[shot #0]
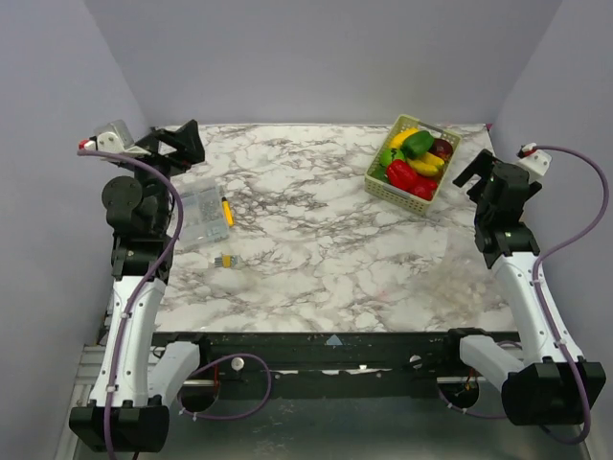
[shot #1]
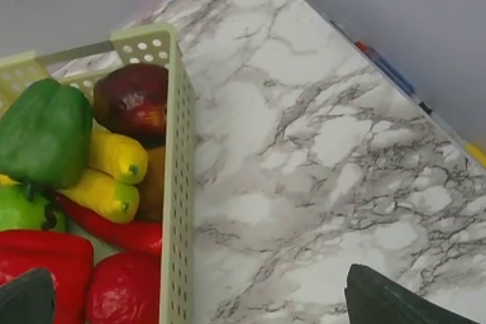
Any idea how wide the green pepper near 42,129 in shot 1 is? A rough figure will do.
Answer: approximately 7 cm
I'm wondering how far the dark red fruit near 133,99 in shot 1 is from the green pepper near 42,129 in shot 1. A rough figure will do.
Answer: approximately 9 cm
